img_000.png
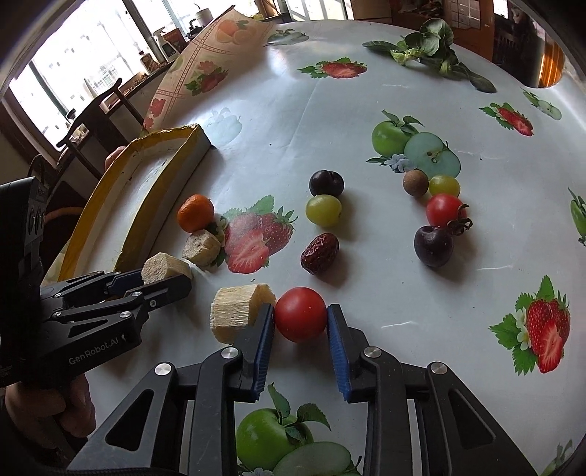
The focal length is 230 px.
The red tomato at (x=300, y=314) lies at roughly 10.9 centimeters from the camera.
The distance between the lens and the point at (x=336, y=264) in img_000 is 15.3 centimeters.
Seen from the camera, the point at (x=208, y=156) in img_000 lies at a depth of 25.2 centimeters.
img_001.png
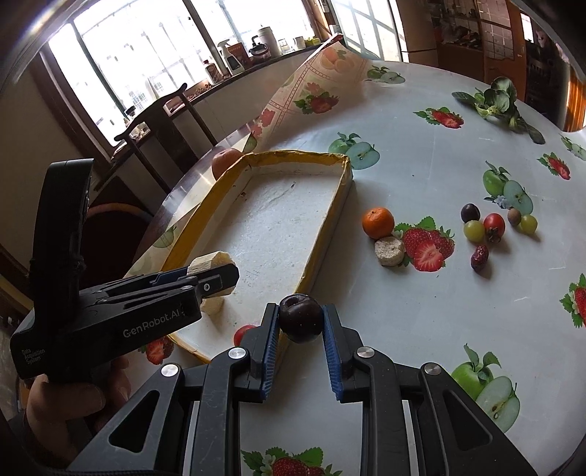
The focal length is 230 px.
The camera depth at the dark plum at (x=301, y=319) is 11.0 centimeters.
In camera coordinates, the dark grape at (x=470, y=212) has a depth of 19.7 centimeters.
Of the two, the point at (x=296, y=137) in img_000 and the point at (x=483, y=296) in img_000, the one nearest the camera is the point at (x=483, y=296) in img_000.
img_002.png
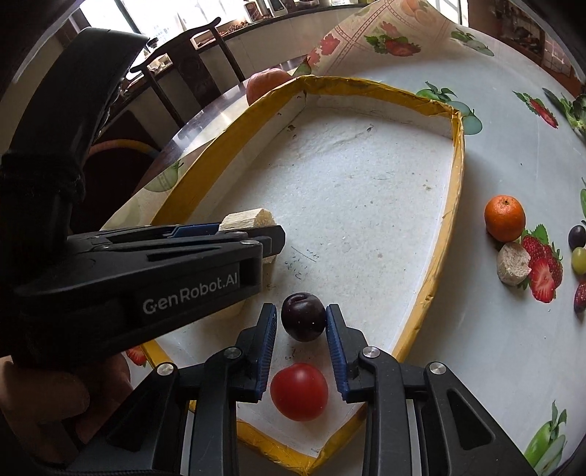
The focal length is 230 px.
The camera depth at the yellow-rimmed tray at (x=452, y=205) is 10.4 centimeters.
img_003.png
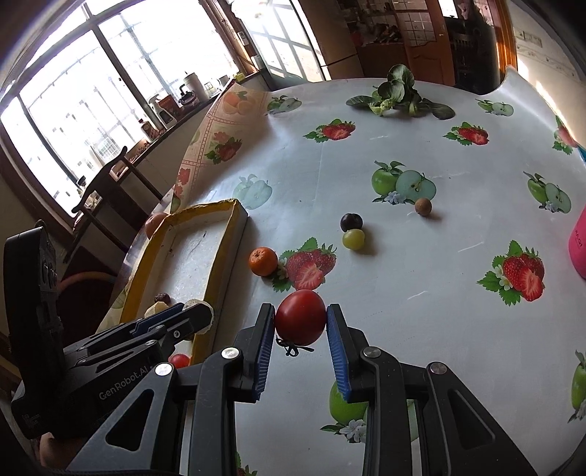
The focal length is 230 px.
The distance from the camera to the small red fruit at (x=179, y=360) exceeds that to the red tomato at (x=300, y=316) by 10.1 centimeters.
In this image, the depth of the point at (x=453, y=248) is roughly 20.2 centimeters.
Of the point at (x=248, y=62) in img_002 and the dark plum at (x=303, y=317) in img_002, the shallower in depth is the dark plum at (x=303, y=317) in img_002.
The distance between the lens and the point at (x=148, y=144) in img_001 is 86.1 centimeters.
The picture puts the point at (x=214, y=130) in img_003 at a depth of 46.3 centimeters.
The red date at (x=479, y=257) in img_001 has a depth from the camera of 17.1 centimeters.
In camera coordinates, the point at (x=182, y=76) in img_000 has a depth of 30.1 centimeters.
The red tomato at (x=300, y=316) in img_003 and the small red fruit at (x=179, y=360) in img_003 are 19.6 centimeters apart.
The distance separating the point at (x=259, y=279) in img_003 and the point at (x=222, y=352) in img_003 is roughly 20.3 centimeters.
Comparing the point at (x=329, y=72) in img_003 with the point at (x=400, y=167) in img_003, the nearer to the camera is the point at (x=400, y=167) in img_003.
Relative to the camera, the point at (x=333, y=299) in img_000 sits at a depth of 14.2 centimeters.
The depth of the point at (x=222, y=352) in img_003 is 7.7 centimeters.
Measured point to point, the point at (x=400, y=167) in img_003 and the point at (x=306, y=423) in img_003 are 33.3 centimeters apart.
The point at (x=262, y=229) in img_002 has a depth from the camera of 13.2 centimeters.
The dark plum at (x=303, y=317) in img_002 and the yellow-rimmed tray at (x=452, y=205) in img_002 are 10.3 centimeters apart.
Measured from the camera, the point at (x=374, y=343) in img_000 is 12.2 centimeters away.
